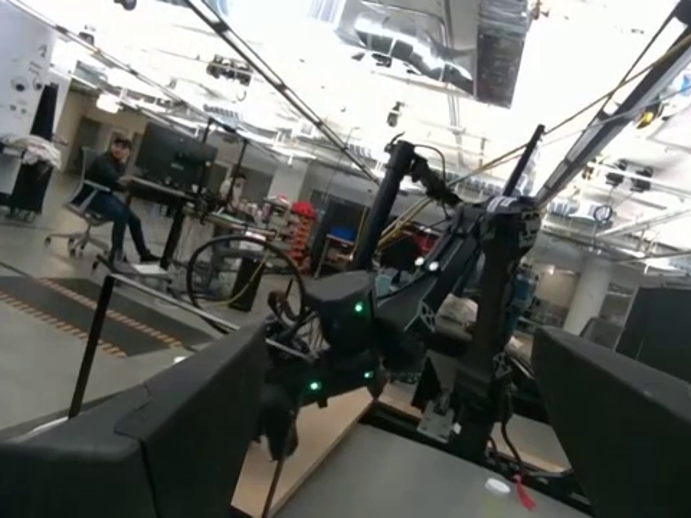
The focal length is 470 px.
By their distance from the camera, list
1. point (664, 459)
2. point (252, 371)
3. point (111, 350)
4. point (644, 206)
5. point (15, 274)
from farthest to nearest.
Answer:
point (644, 206) → point (15, 274) → point (111, 350) → point (252, 371) → point (664, 459)

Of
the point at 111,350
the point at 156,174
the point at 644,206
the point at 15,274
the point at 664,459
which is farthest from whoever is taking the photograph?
the point at 644,206

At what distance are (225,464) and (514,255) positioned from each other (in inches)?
22.23

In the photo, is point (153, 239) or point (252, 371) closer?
point (252, 371)

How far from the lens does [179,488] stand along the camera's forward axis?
6.6 centimetres

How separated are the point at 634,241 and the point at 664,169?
64.0 cm

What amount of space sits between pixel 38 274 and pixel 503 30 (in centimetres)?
294.4

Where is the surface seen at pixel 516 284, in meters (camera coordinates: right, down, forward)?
(0.230, 0.034, 0.620)

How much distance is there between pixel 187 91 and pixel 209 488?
15.717 ft

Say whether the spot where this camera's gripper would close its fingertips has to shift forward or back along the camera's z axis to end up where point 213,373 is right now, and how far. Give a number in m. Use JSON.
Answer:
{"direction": "back", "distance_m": 0.031}

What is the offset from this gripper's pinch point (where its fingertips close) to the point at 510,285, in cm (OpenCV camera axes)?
(20.5, 1.5, 50.1)

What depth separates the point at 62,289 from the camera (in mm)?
2616

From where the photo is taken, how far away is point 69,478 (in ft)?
0.146

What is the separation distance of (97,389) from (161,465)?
2.069 meters

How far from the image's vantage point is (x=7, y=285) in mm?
2448

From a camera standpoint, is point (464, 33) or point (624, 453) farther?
point (464, 33)

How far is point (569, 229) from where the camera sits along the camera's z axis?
4104 millimetres

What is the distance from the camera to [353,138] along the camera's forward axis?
425.9 cm

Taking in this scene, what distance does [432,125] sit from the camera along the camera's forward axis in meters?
4.096

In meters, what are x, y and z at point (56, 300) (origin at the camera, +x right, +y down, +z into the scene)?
(-1.515, 0.216, 2.474)

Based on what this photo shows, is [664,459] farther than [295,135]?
No

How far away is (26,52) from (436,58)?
292.2cm

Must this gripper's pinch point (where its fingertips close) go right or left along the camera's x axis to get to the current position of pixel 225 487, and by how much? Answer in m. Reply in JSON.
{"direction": "left", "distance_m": 0.035}

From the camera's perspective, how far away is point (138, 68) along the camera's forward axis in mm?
4292

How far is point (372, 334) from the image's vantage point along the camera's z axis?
45.9 centimetres

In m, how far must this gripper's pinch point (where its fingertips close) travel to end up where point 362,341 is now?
0.344

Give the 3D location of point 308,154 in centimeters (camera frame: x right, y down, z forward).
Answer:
(-34.1, -97.3, 437.5)
